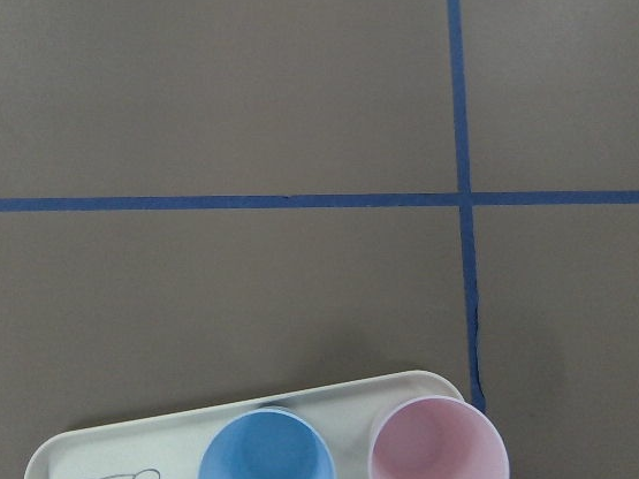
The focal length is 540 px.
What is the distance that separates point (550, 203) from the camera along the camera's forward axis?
1.243 feet

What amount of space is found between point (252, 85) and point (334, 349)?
7.73 inches

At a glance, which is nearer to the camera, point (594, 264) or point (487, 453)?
point (487, 453)

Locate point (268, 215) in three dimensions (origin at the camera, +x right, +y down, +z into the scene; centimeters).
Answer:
(-3.5, -1.6, 37.2)

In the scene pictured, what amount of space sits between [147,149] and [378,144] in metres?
0.163

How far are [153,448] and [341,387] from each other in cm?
12.8

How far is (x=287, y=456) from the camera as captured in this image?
34.2 cm

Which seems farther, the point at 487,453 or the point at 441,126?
the point at 441,126

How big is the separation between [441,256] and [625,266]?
0.127 meters

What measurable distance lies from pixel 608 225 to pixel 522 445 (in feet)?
0.532

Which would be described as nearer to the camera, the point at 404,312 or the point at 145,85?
the point at 404,312

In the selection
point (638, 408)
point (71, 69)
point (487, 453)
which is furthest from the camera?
point (71, 69)

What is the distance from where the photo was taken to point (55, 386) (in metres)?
0.349

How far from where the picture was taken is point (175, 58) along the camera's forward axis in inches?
15.40

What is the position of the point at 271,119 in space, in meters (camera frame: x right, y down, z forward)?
(-0.035, -0.086, 0.385)

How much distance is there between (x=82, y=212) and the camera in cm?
37.0

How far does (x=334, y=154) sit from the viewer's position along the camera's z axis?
15.02 inches

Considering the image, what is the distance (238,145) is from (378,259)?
0.417 ft

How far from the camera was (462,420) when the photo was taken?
33.8 cm

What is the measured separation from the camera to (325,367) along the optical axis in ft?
1.166

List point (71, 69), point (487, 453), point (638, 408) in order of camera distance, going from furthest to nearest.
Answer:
point (71, 69), point (638, 408), point (487, 453)

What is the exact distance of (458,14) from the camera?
40.2cm

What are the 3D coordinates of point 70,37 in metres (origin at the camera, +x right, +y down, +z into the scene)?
(-0.182, -0.148, 0.392)
